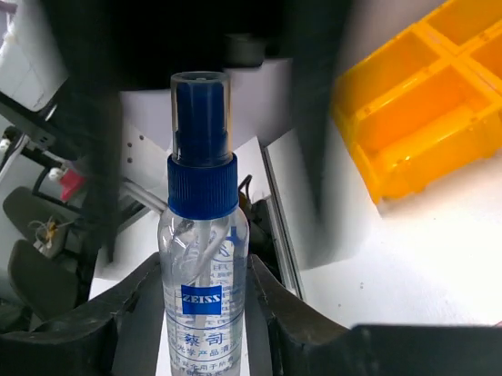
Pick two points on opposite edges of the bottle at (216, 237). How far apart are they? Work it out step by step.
Real span ~ 3.0 cm
Opposite edges: (158, 237), (248, 237)
Span in pixels = 248 - 158 = 90 px
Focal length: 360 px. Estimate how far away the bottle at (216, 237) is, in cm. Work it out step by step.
Depth = focal length * real span / span in pixels = 360 * 3.0 / 90 = 12.0 cm
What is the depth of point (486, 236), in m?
0.407
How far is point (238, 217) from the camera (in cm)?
11.7
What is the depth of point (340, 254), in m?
0.525
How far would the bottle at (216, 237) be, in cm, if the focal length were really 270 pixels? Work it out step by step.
Depth = focal length * real span / span in pixels = 270 * 3.0 / 90 = 9.0 cm
